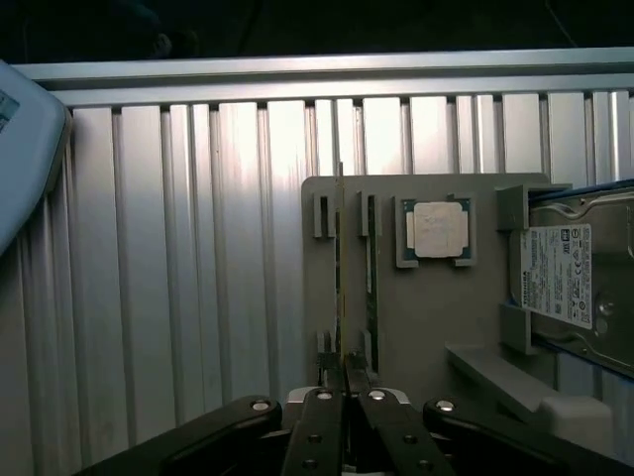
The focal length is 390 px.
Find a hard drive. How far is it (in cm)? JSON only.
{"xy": [574, 278], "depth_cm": 23.9}
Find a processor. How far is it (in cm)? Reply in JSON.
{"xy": [438, 229], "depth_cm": 30.5}
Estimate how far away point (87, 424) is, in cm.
31.9
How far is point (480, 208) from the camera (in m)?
0.321
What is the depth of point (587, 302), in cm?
22.8
